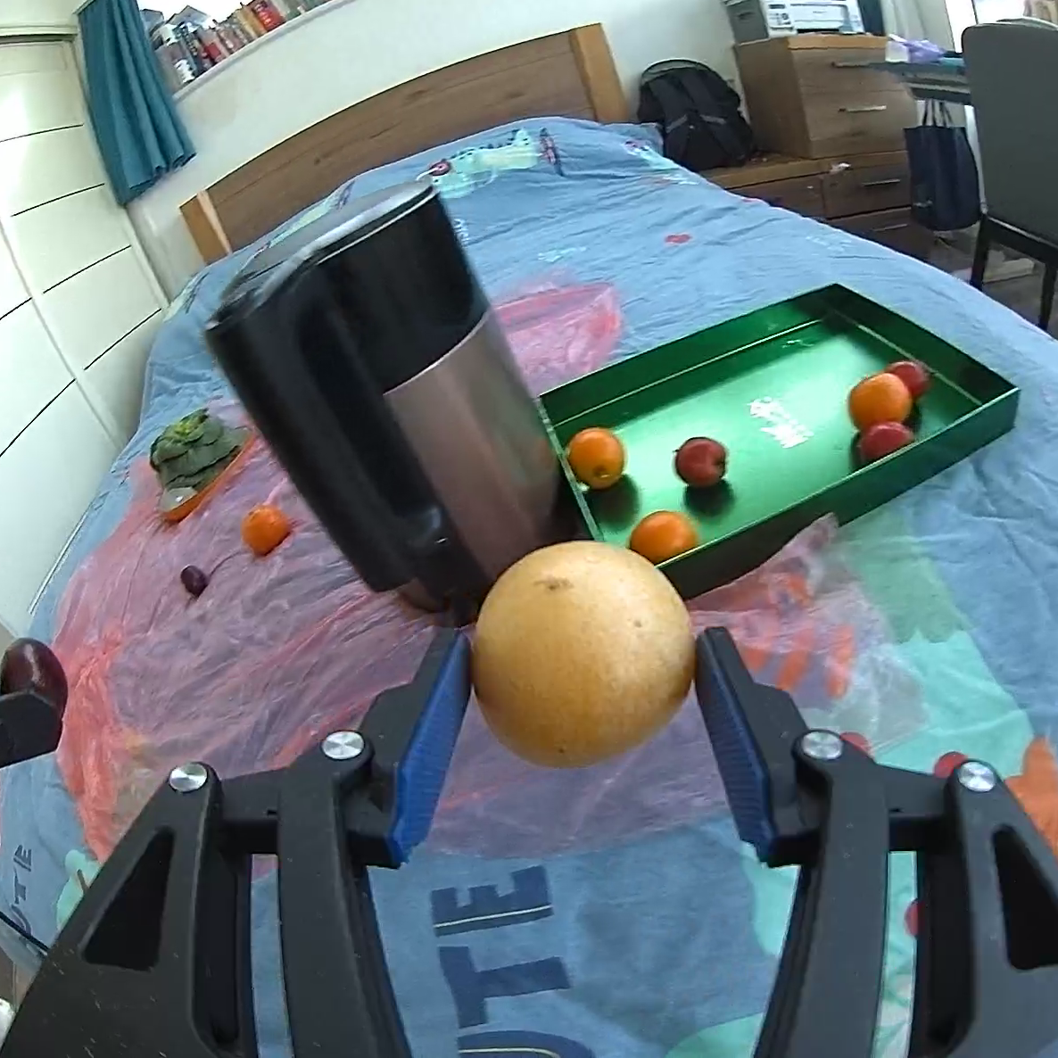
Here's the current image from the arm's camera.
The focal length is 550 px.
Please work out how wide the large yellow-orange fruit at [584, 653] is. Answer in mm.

Around 48 millimetres across.

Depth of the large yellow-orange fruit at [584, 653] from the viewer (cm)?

Close to 10.3 centimetres.

